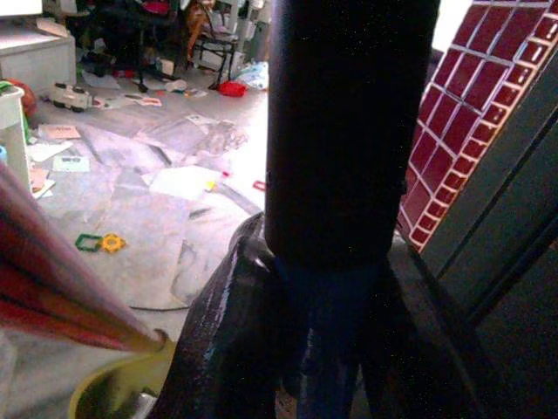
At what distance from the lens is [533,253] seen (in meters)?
0.374

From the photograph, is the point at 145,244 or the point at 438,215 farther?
the point at 145,244

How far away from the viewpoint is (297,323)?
69 mm

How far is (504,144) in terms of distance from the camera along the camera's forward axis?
0.344 m

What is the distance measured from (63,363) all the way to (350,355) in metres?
0.961

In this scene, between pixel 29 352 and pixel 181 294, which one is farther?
pixel 181 294

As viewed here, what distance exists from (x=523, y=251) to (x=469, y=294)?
81mm

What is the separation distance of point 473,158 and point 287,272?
0.371m

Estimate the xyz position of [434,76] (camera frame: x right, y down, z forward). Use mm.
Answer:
(210, -174, 473)

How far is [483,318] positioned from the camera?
16.90 inches

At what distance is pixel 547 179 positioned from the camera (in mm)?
337

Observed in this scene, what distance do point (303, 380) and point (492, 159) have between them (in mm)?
360

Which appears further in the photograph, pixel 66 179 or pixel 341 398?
pixel 66 179

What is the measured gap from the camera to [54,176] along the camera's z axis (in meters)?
1.325

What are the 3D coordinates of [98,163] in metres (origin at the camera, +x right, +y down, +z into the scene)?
(-0.744, -0.177, 1.471)

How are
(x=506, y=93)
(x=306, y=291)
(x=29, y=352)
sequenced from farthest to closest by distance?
1. (x=29, y=352)
2. (x=506, y=93)
3. (x=306, y=291)

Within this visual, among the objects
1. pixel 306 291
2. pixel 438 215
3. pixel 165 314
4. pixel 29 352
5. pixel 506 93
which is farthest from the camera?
pixel 165 314

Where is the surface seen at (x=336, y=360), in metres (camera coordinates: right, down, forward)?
(0.012, 0.032, 0.073)

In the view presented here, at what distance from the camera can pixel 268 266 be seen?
0.065 metres

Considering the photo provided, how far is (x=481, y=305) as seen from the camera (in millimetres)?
424

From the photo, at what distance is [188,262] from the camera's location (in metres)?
1.159
